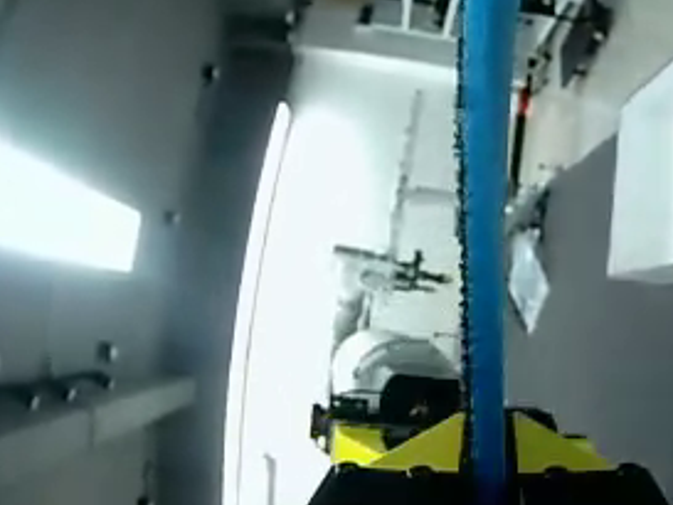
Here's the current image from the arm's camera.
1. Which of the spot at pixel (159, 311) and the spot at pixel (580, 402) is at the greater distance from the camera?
the spot at pixel (159, 311)
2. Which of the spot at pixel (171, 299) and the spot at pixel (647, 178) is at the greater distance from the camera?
the spot at pixel (171, 299)
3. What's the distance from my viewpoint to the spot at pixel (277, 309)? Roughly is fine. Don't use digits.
seventeen feet
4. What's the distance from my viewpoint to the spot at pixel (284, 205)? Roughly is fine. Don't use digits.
seventeen feet
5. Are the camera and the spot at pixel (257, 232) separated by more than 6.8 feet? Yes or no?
yes
